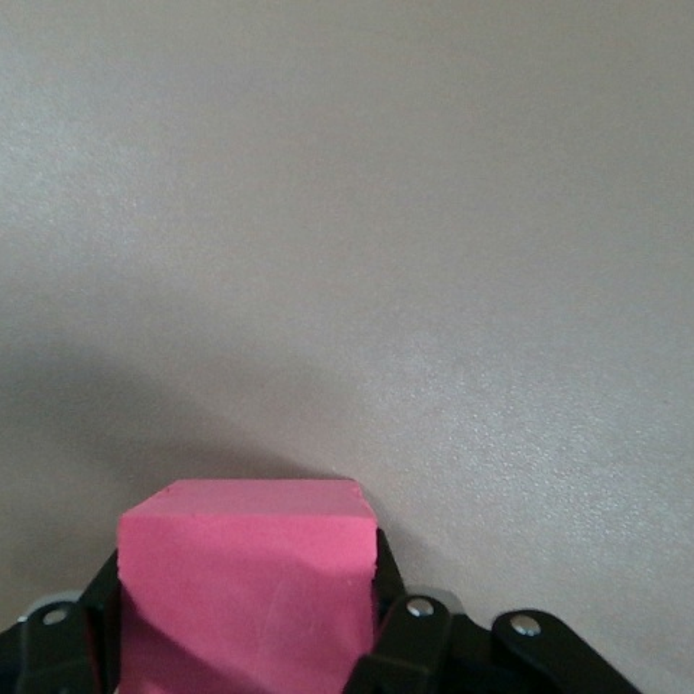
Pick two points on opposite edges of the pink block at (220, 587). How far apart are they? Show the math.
Actual span: about 5.7 cm
Edges: (123, 587), (370, 587)
Span in pixels = 370 - 123 = 247 px
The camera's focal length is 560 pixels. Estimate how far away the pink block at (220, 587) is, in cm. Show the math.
Depth = focal length * actual span / span in pixels = 560 * 5.7 / 247 = 12.9 cm
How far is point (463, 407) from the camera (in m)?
0.18
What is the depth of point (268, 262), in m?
0.19
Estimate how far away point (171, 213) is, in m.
0.20
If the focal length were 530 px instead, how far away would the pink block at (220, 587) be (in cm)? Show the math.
Depth = focal length * actual span / span in pixels = 530 * 5.7 / 247 = 12.2 cm
